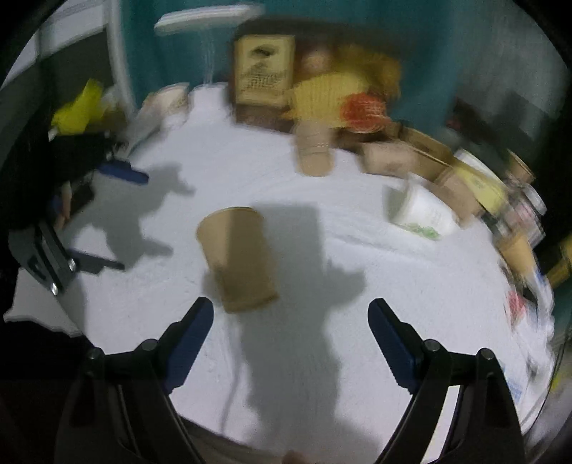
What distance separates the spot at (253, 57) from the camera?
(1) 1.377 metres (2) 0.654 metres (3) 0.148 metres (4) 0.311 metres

4

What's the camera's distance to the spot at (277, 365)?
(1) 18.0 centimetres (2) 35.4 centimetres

1

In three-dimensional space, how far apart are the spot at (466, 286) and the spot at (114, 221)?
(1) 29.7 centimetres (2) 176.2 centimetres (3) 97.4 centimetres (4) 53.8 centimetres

4

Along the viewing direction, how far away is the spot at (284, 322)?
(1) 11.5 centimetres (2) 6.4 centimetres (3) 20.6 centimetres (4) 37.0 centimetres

3

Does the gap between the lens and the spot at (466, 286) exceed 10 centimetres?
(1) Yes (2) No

1

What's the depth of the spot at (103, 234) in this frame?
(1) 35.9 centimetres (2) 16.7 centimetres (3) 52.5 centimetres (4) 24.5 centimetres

4

